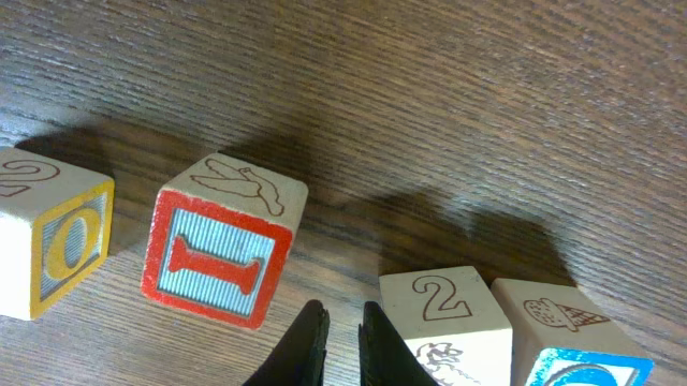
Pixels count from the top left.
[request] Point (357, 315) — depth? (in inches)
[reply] 4.7 in
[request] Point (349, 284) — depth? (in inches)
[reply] 4.5 in
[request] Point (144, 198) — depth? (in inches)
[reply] 4.1 in
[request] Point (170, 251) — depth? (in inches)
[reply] 3.0 in
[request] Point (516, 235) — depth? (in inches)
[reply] 4.2 in
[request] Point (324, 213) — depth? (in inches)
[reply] 4.2 in
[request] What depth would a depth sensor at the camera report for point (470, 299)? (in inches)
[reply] 3.8 in
